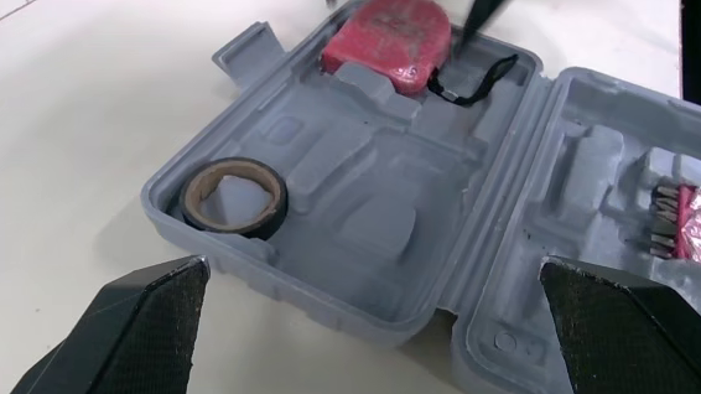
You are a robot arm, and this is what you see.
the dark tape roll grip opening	4.3 cm
